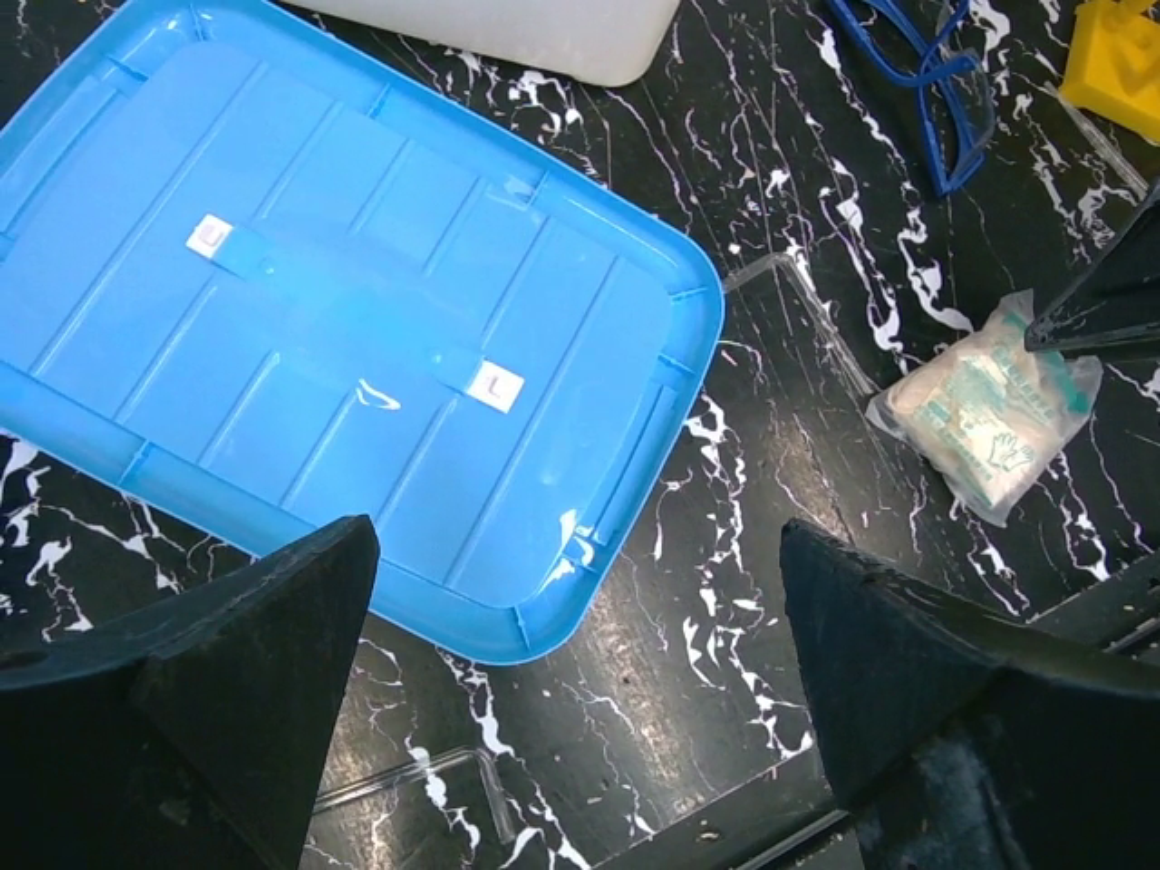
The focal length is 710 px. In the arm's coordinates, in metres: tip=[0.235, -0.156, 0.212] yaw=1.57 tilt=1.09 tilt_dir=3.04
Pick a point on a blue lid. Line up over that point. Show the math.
Blue lid: at (303, 298)
Where the gripper would land: (503, 568)
Error right in the image ≈ -0.100 m
Error up in the image ≈ 0.126 m
Image right, in the arm's axes = (cos(yaw), sin(yaw)) = (cos(1.57), sin(1.57)) = (0.001, 1.000)
Image up, in the arm's axes = (-sin(yaw), cos(yaw)) = (-1.000, 0.001)
Move = error right * image right + error up * image up = -0.100 * (0.001, 1.000) + 0.126 * (-1.000, 0.001) = (-0.126, -0.100) m
Goal = tip + move = (0.235, -0.156) + (-0.126, -0.100) = (0.109, -0.256) m
Length of the move = sqrt((-0.126)^2 + (-0.100)^2) = 0.161 m
Lined up before moving (within 0.02 m)? 0.161 >= 0.02, so no
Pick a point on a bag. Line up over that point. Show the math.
Bag: at (992, 408)
Where the gripper would land: (503, 568)
Error right in the image ≈ 0.257 m
Error up in the image ≈ 0.087 m
Image right, in the arm's axes = (cos(yaw), sin(yaw)) = (cos(1.57), sin(1.57)) = (0.001, 1.000)
Image up, in the arm's axes = (-sin(yaw), cos(yaw)) = (-1.000, 0.001)
Move = error right * image right + error up * image up = 0.257 * (0.001, 1.000) + 0.087 * (-1.000, 0.001) = (-0.087, 0.257) m
Goal = tip + move = (0.235, -0.156) + (-0.087, 0.257) = (0.148, 0.101) m
Length of the move = sqrt((-0.087)^2 + 0.257^2) = 0.271 m
Lined up before moving (within 0.02 m)? 0.271 >= 0.02, so no
